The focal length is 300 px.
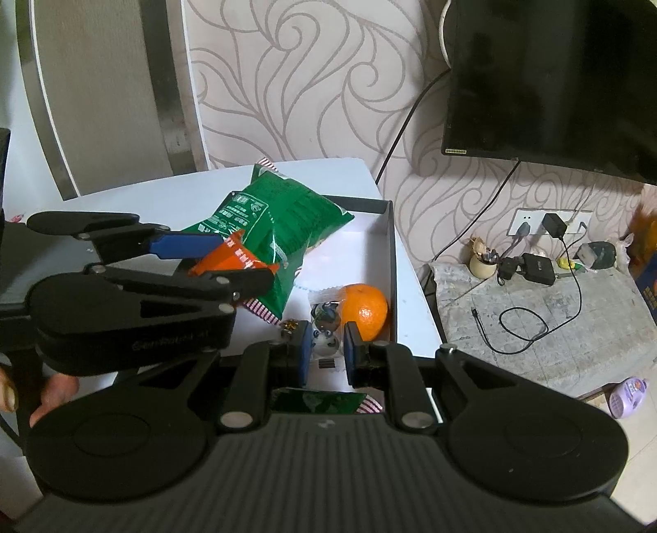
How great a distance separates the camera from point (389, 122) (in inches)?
20.94

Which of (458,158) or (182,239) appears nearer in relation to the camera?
(182,239)

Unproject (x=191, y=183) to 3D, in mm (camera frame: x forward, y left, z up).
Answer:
(420, 204, 110)

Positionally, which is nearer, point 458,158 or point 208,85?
point 208,85

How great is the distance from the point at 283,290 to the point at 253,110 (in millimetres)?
413

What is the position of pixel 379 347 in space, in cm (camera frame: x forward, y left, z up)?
(9.8, -1.7, -3.0)

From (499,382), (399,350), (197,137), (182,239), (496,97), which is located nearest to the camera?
(499,382)

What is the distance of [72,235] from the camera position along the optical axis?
12.4cm

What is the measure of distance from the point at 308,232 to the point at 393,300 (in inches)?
3.33

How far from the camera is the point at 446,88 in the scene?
479 millimetres

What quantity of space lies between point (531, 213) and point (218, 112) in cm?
77.3

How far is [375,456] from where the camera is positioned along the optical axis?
0.148 ft

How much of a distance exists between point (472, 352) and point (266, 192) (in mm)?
571

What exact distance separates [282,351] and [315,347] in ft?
0.106

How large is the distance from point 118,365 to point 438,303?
2.323 ft

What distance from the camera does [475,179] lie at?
615 millimetres

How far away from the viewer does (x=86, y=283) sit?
0.096 m

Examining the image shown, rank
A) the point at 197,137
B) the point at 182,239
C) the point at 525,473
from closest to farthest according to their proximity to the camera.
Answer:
the point at 525,473
the point at 182,239
the point at 197,137

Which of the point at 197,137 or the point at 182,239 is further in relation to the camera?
the point at 197,137

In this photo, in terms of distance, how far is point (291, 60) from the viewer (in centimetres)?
44.6

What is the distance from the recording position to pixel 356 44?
0.430 m

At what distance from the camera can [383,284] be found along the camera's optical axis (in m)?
0.250

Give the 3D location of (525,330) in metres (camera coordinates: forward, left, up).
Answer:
(0.612, -0.477, -0.176)
